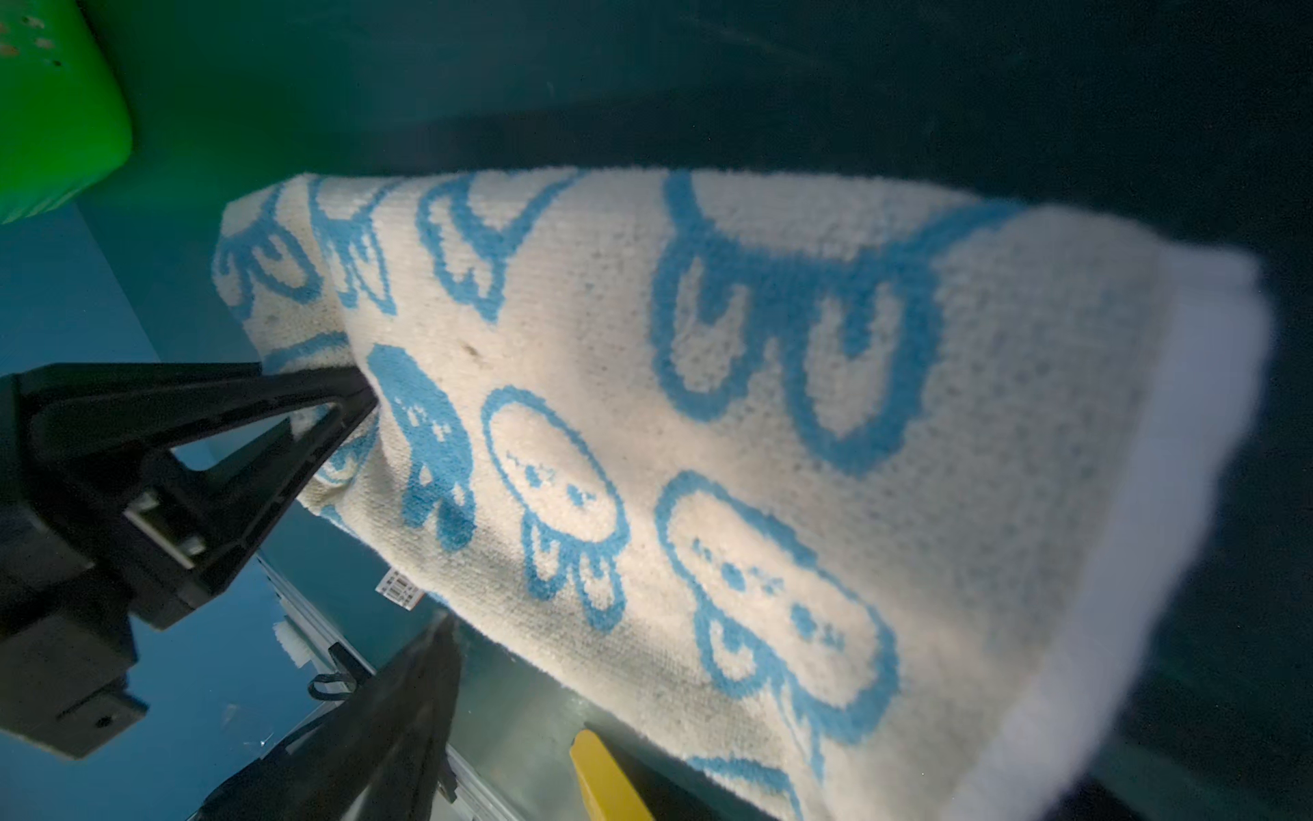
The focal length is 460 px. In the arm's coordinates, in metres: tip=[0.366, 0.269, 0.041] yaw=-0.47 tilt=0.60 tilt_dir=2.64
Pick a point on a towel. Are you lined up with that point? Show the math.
Towel: pixel (795, 446)
Where the gripper would land if it went straight down: (679, 609)
Gap right in the picture ≈ 0.021 m
Gap up in the picture ≈ 0.048 m
Picture right, in the arm's axes = (cos(yaw), sin(yaw)) = (cos(-0.47), sin(-0.47)) = (0.892, -0.453)
Picture up, in the arm's axes = (-sin(yaw), cos(yaw)) = (0.453, 0.892)
Move = gap right · picture right + gap up · picture up = 0.021 · (0.892, -0.453) + 0.048 · (0.453, 0.892) = (0.040, 0.033) m
Target = tip + move = (0.366, 0.269) + (0.040, 0.033) = (0.406, 0.302) m
Length of the move = √(0.040² + 0.033²) = 0.052 m
Lined up (within 0.02 m)? 0.052 ≥ 0.02, so no
